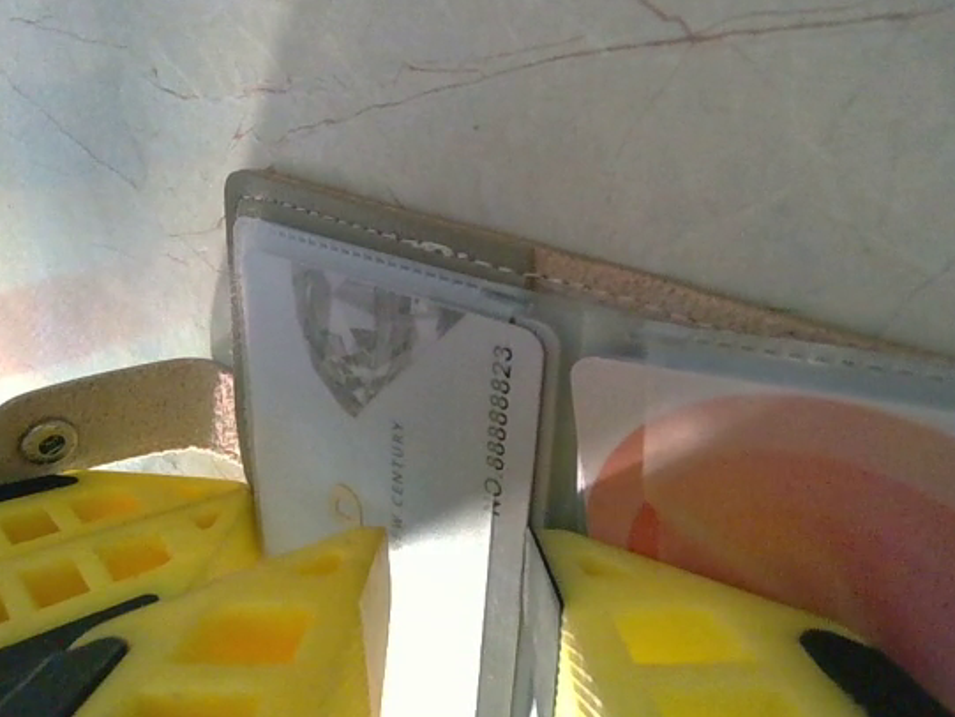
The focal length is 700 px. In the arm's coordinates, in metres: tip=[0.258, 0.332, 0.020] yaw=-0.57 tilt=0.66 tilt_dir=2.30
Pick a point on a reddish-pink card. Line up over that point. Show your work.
Reddish-pink card: pixel (812, 495)
Where the gripper would land: (497, 533)
Offset right in the picture: about 0.039 m
Offset up in the picture: about 0.019 m
Picture right, in the arm's axes = (cos(yaw), sin(yaw)) = (cos(-0.57), sin(-0.57)) = (0.842, -0.540)
Picture up, in the arm's axes = (-sin(yaw), cos(yaw)) = (0.540, 0.842)
Move = offset right * picture right + offset up * picture up = 0.039 * (0.842, -0.540) + 0.019 * (0.540, 0.842) = (0.043, -0.005) m
Target = tip + move = (0.258, 0.332) + (0.043, -0.005) = (0.301, 0.327) m
Distance to move = sqrt(0.043^2 + (-0.005)^2) = 0.043 m
Lined up before moving (within 0.02 m)? 0.043 >= 0.02, so no
